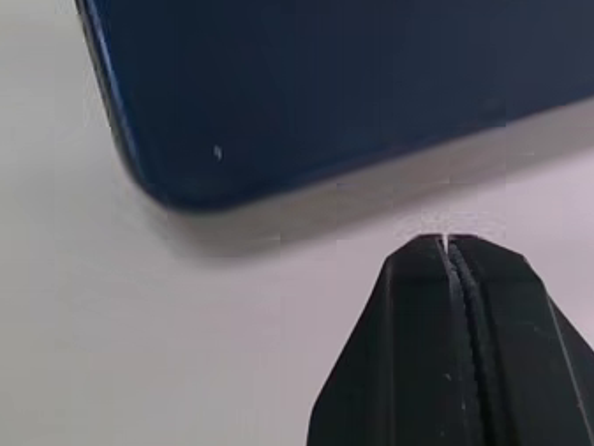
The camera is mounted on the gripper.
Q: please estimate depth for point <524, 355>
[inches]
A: about 2.6 inches
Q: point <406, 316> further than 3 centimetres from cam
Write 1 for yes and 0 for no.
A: 1
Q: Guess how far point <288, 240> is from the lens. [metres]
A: about 0.141 metres
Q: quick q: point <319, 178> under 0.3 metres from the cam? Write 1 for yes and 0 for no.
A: 1
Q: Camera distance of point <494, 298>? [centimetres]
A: about 7.2 centimetres
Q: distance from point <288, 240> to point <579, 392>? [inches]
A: about 3.3 inches
